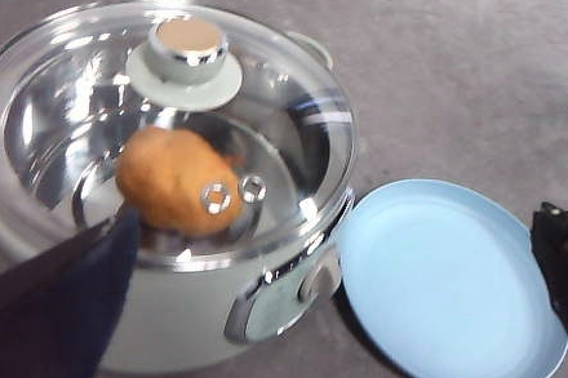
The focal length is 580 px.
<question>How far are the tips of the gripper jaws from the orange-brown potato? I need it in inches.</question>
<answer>10.6</answer>
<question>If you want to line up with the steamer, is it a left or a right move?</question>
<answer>left</answer>
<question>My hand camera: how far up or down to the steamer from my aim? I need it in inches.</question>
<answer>down by 6.3</answer>
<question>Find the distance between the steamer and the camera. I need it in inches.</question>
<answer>13.1</answer>
